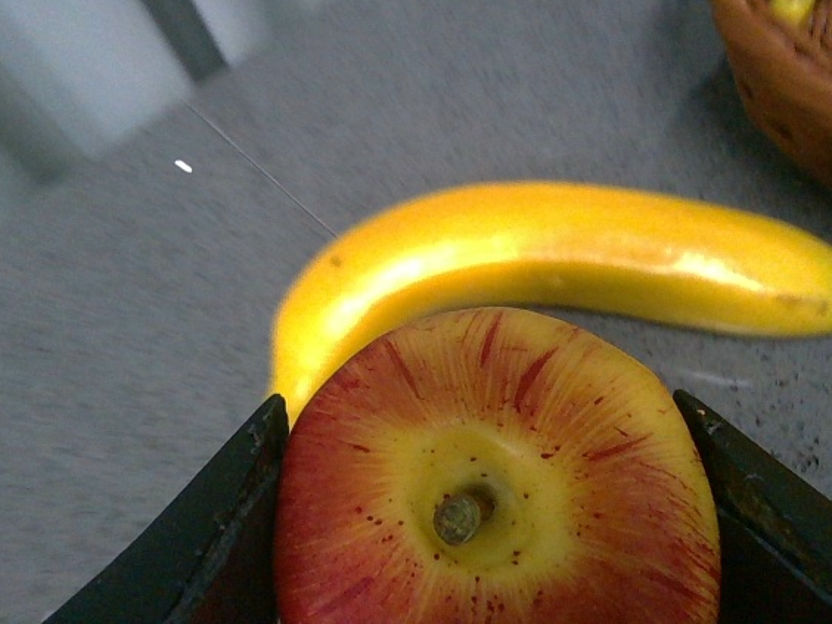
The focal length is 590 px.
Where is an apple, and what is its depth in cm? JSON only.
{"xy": [491, 468], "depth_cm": 7.5}
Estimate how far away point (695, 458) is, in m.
0.075
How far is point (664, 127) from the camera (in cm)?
26.4
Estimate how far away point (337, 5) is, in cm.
38.9
